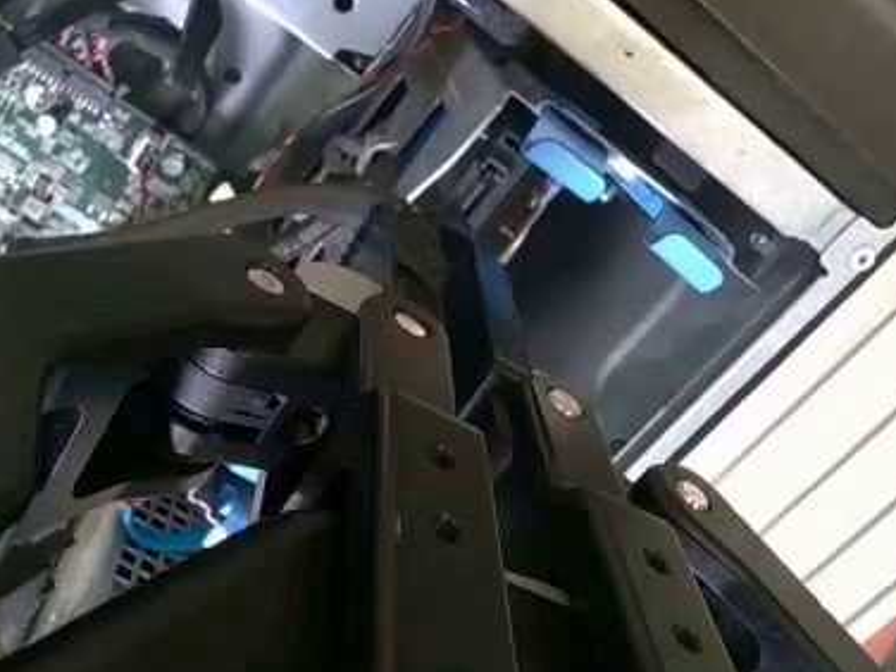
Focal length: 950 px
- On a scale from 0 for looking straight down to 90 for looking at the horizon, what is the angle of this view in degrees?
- ~28 deg.
